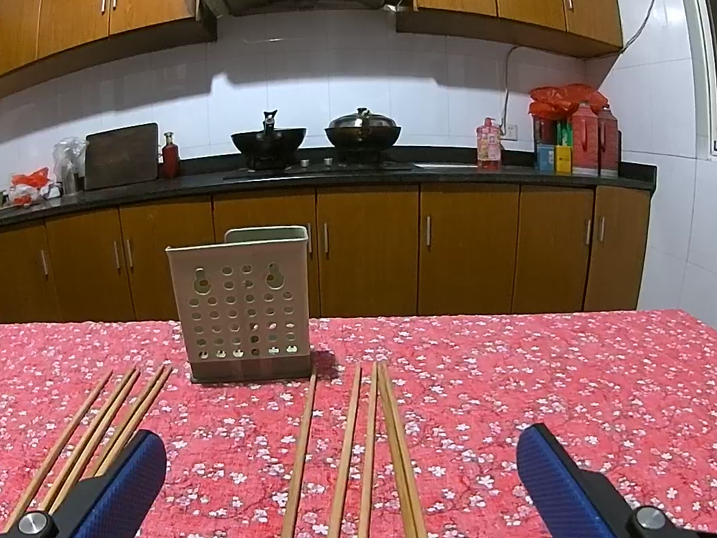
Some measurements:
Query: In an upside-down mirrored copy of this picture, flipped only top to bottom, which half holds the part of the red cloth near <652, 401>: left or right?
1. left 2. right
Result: 2.
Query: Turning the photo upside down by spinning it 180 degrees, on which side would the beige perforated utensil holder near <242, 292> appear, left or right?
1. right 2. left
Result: 1.
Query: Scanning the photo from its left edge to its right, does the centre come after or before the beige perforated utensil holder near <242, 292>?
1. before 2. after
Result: 2.
